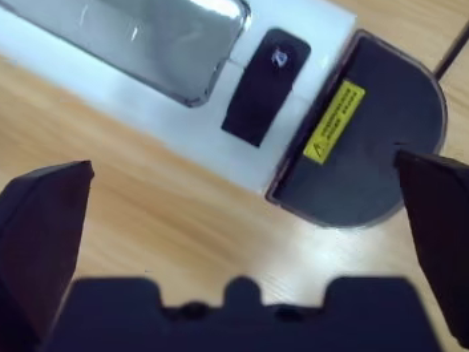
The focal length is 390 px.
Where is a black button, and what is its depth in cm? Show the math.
Position in the image: (263, 92)
Endpoints: (239, 137), (290, 35)
Size in the image = sqrt((290 - 239)^2 + (137 - 35)^2) = 114 px
True size ≈ 4.7 cm
Distance = focal length * true size / size in the image = 390 * 4.7 / 114 = 16.1 cm
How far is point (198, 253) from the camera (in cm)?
40.7
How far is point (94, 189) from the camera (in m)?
0.41
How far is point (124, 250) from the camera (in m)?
0.42
